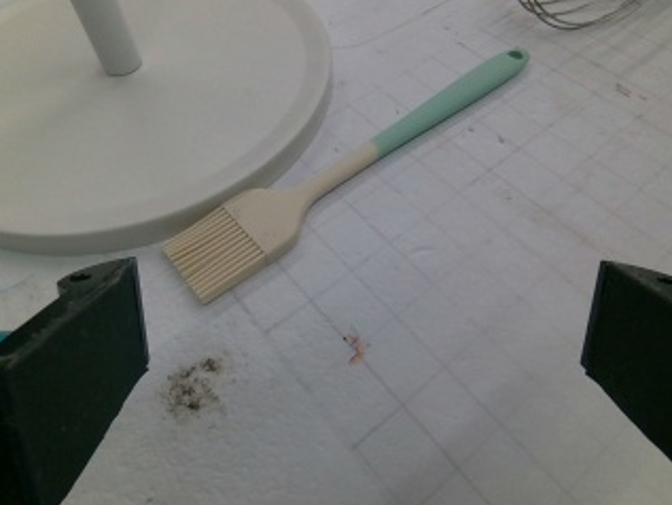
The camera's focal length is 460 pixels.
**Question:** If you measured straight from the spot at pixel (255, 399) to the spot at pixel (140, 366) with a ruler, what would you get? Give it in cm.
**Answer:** 6.2 cm

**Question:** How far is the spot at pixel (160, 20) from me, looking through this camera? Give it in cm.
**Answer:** 24.5 cm

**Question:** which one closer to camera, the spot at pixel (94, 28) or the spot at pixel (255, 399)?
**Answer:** the spot at pixel (255, 399)

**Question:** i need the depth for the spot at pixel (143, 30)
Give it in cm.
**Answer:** 24.0 cm

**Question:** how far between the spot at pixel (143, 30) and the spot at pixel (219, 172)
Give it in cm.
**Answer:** 11.7 cm

